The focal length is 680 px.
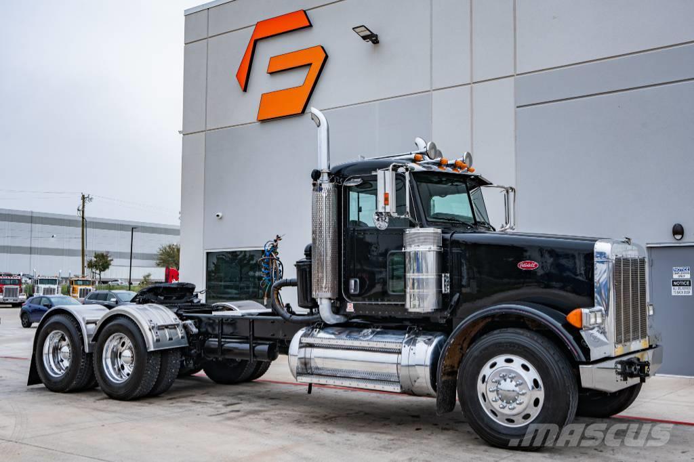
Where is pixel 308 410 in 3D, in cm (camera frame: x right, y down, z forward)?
(-47, 221, 834)

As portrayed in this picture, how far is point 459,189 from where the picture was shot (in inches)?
303

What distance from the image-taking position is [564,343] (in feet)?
19.5

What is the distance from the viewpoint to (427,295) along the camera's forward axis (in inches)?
269

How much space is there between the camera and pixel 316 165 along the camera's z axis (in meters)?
15.4

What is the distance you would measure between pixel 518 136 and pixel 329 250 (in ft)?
22.3

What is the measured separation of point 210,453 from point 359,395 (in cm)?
377

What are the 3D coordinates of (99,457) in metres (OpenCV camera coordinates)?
(-2.12, 1.94, 5.81)

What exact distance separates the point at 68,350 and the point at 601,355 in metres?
7.36

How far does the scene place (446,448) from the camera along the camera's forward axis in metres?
6.27

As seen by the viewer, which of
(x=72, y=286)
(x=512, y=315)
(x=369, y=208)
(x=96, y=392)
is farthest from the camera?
(x=72, y=286)

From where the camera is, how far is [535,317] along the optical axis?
606cm

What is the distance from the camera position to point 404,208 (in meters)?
7.12

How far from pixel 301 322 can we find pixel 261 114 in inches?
388

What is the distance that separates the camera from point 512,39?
1327 centimetres

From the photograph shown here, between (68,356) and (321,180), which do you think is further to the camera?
(68,356)

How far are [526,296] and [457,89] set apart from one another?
8.20 meters

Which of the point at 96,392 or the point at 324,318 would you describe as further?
the point at 96,392

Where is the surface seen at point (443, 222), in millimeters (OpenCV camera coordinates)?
(1036, -91, 7270)

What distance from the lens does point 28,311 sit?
2677cm

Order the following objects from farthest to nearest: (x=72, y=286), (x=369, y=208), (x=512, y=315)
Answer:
(x=72, y=286) > (x=369, y=208) > (x=512, y=315)

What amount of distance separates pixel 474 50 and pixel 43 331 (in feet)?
31.1
